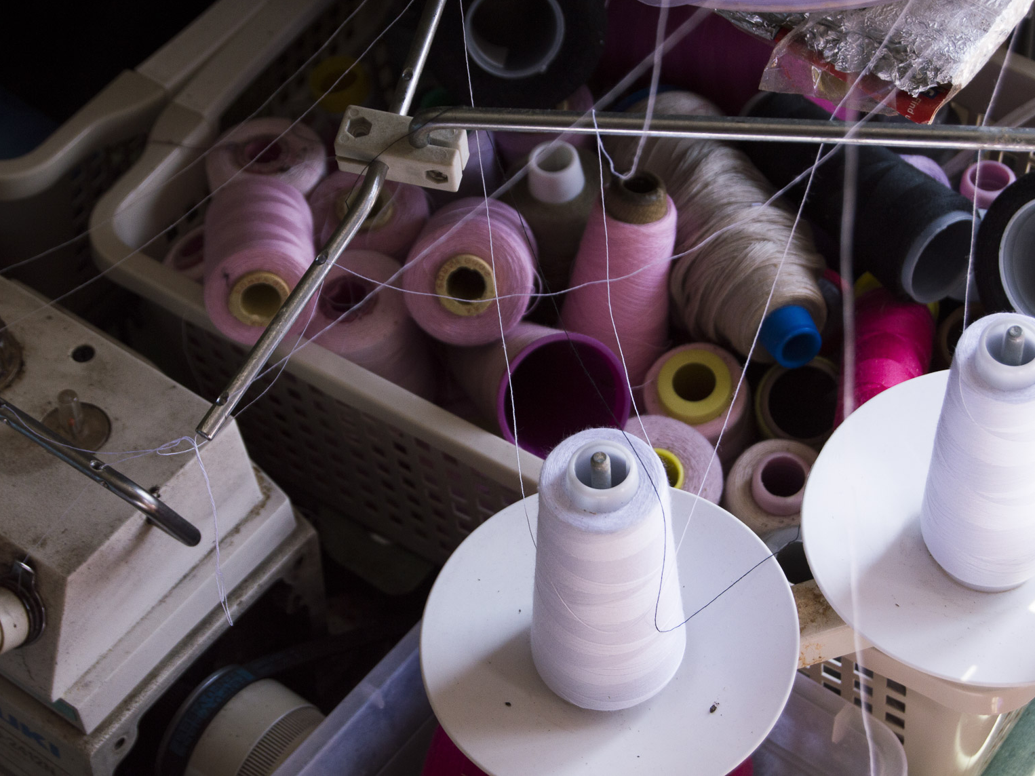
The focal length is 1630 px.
the white thread cone @ (x=605, y=576) or the pink thread spool @ (x=625, y=273) nearer to camera
=> The white thread cone, I think.
From this vantage point, how far off is the yellow plastic spool @ (x=694, y=386)?
=> Looks like 96.3 centimeters.
Say the depth of the surface at (x=802, y=380).
=> 95.0 centimeters, roughly.
Can you estimate how far the pink thread spool @ (x=625, y=273) is from the yellow plastic spool @ (x=694, y=386)?
=> About 9.5 centimeters.
Depth reading at the surface at (x=651, y=323)?
=> 96.1 centimeters or so.
How far does the camera sit from the surface at (x=280, y=239)?
=> It's 89.9 centimeters away.
